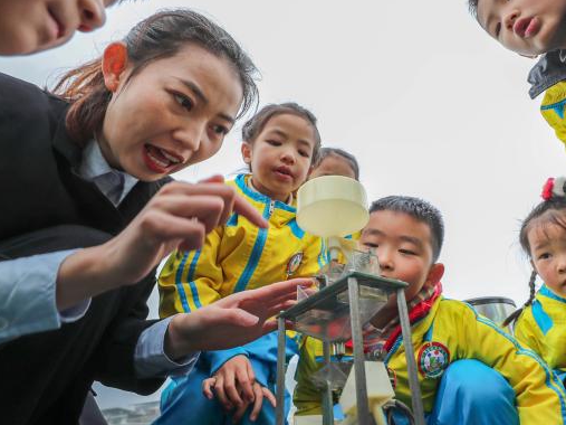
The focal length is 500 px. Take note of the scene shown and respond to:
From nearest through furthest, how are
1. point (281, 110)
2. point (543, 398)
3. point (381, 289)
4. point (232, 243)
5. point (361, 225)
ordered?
point (381, 289) < point (361, 225) < point (543, 398) < point (232, 243) < point (281, 110)

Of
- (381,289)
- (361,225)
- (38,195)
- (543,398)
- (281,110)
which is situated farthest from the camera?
(281,110)

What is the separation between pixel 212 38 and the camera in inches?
44.5

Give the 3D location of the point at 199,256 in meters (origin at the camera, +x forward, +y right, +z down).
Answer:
(1.42, -0.22, 0.12)

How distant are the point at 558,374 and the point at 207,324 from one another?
1.22 m

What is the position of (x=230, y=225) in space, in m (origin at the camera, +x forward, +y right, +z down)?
(1.52, -0.14, 0.04)

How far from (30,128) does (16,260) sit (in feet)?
1.35

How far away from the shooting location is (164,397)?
1301 mm

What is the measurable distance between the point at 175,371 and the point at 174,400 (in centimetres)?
20

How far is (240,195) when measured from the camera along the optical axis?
0.69 meters

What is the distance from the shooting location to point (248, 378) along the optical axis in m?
1.11

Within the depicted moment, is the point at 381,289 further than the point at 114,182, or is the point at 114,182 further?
the point at 114,182

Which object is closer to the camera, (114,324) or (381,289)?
(381,289)

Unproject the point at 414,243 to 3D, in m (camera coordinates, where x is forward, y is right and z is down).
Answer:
(1.51, 0.42, 0.10)

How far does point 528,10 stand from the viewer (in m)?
1.25

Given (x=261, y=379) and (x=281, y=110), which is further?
(x=281, y=110)

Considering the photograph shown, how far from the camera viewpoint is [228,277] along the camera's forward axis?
4.97ft

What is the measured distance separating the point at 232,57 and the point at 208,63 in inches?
3.8

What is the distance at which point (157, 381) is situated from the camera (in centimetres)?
105

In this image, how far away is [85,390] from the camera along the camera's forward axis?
1.09 meters

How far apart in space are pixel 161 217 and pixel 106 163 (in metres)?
0.51

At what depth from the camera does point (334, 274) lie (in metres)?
0.73

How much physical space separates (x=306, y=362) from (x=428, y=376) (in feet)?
1.13
